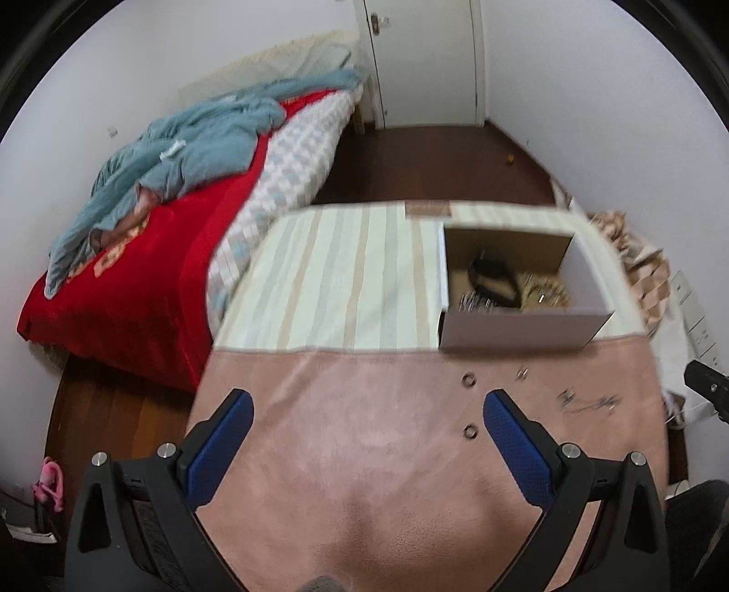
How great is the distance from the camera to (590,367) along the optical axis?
237mm

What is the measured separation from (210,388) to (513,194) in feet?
4.877

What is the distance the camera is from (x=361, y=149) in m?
1.732

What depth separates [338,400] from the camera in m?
0.268

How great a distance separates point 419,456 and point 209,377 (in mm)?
258

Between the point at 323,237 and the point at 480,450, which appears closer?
the point at 480,450

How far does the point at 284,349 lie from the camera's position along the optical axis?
312 millimetres

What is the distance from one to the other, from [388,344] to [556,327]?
17.6 centimetres

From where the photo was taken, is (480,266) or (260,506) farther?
(480,266)

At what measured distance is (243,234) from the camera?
0.423 metres

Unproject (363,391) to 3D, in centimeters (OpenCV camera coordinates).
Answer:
(-0.3, 8.2, 27.0)

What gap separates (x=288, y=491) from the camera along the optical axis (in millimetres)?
215

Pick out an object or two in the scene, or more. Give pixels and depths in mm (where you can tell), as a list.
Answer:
- blanket (137, 273): 378 mm
- rings (469, 379)
- box (520, 326): 233 mm
- pink counter (365, 478): 218 mm
- floor (433, 160): 1501 mm
- striped cover (346, 283): 359 mm

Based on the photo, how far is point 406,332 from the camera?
30.4cm

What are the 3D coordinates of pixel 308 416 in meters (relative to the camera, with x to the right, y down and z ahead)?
(-0.058, 0.107, 0.260)

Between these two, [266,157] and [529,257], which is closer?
[529,257]

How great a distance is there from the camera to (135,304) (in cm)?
37.8

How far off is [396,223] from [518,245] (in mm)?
191
